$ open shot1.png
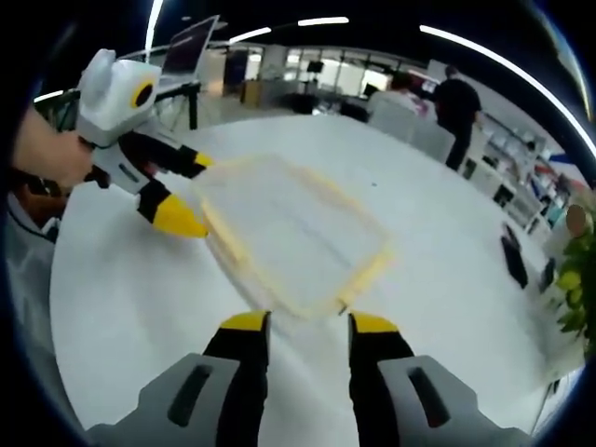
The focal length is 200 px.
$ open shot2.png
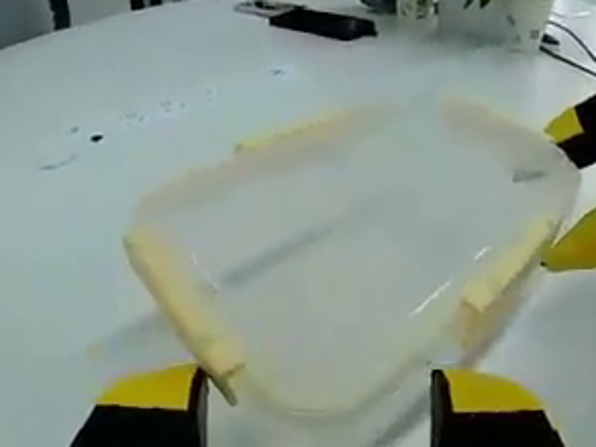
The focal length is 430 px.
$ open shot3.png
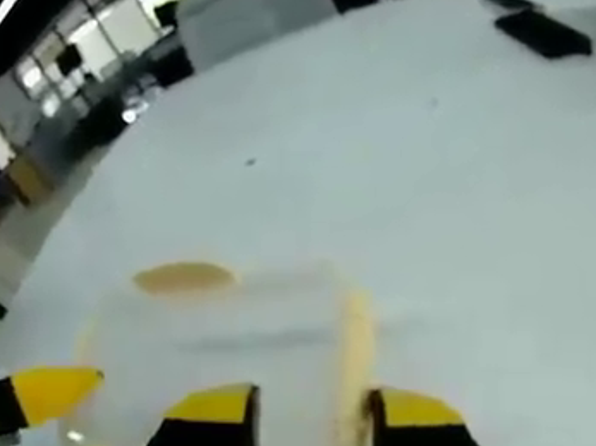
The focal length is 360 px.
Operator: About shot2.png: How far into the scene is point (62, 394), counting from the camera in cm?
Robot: 15.8 centimetres
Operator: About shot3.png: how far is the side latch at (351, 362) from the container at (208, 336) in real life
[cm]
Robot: 11.3 centimetres
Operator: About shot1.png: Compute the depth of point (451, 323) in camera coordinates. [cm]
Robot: 16.5 centimetres
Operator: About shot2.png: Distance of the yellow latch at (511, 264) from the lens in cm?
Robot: 13.5 centimetres
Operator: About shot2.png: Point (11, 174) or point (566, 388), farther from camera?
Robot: Point (11, 174)
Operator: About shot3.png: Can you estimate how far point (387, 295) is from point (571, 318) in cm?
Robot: 11.5 centimetres
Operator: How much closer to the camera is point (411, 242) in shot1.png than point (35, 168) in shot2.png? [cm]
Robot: 4.5 centimetres
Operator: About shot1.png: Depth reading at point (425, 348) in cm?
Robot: 14.4 centimetres
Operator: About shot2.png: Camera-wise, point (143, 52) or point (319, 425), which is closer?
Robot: Point (319, 425)
